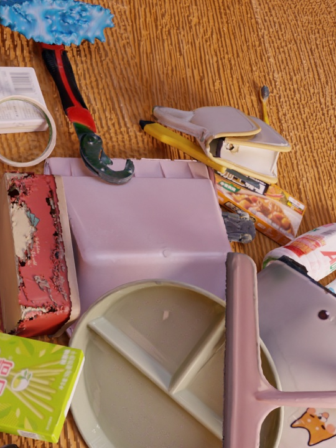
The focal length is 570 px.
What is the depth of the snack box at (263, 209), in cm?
83.6
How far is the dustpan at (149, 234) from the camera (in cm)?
69.5
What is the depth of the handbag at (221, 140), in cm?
78.5
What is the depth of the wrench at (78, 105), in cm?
74.2
